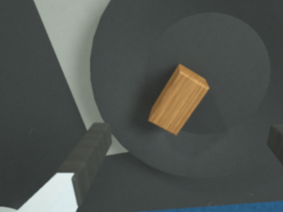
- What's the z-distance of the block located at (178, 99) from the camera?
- 0.160 m
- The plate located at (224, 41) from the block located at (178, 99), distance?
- 0.068 m
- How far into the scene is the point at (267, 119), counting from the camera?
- 0.178 m
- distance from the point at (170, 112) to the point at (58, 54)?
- 0.121 m
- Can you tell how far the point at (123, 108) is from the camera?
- 0.196 m
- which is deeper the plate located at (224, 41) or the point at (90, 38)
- the point at (90, 38)
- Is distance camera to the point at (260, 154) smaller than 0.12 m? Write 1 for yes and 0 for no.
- 0
